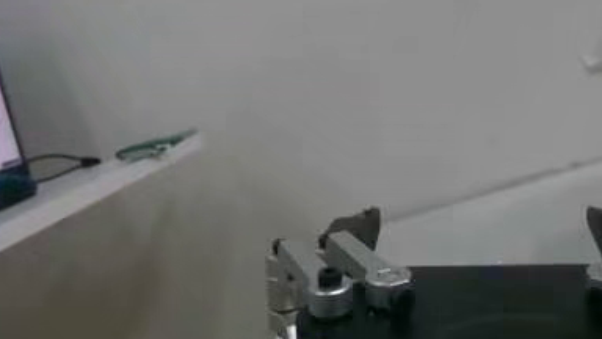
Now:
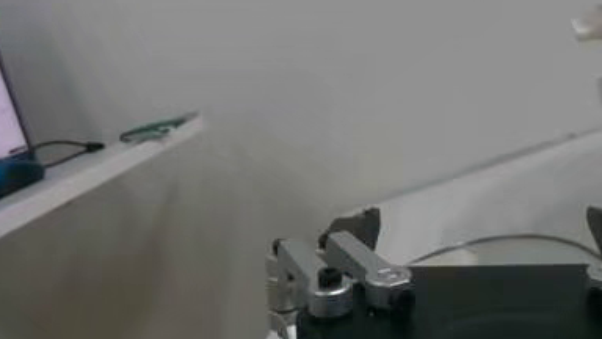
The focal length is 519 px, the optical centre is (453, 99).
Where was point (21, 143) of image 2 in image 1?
[15, 156]
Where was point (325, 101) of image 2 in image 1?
[326, 121]
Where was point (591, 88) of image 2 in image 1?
[599, 120]
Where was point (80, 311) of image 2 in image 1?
[68, 328]
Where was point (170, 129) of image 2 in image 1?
[167, 147]
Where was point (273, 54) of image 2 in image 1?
[275, 72]
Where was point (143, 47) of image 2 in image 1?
[144, 62]
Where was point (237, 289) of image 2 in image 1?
[229, 310]
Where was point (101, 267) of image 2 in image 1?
[91, 283]
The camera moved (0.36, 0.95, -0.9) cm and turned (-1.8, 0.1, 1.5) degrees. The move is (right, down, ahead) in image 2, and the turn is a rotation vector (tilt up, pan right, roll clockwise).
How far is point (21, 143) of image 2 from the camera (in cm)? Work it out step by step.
Match in image 1: (15, 156)
Lens distortion: too large to triangulate
Depth ≈ 68.7 cm
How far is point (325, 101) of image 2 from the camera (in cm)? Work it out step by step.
Match in image 1: (326, 121)
Lens distortion: small
Without the rotation = (326, 121) rotated by (1.8, -0.1, -1.5) degrees = (326, 108)
Parallax in y = 108 - 101 = 7 px, too small to triangulate
Depth ≈ 75.9 cm
